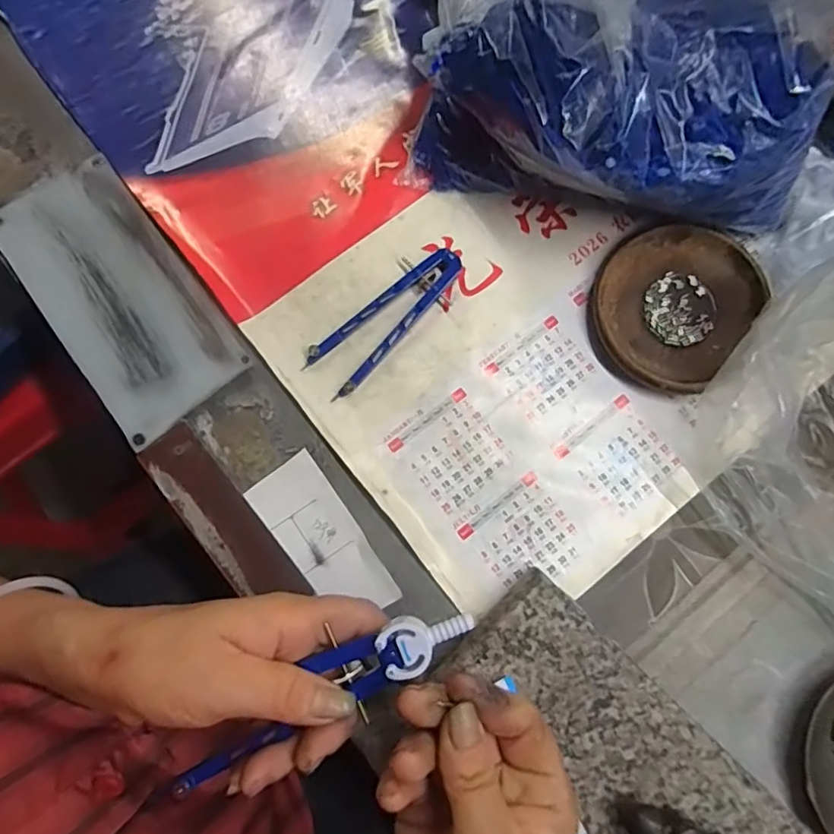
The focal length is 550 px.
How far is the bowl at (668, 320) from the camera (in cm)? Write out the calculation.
Edges: (588, 298), (769, 298)
Real size ≈ 12.2 cm
Size in pixels = 769 - 588 = 181 px
Depth = focal length × real size / size in pixels = 550 × 12.2 / 181 = 37.1 cm
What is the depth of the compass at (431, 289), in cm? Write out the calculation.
Edges: (307, 367), (444, 248)
Real size ≈ 12.2 cm
Size in pixels = √((444 - 307)² + (367 - 248)²) = 181 px
Depth = focal length × real size / size in pixels = 550 × 12.2 / 181 = 37.1 cm
